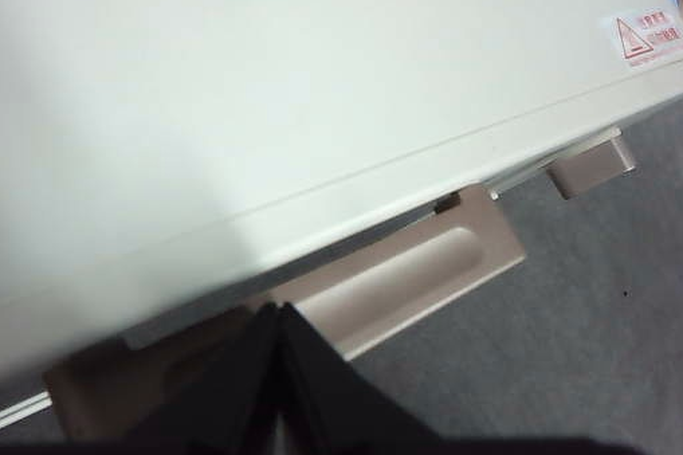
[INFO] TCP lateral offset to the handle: 3.3 cm to the right
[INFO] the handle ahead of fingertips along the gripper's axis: 4.6 cm
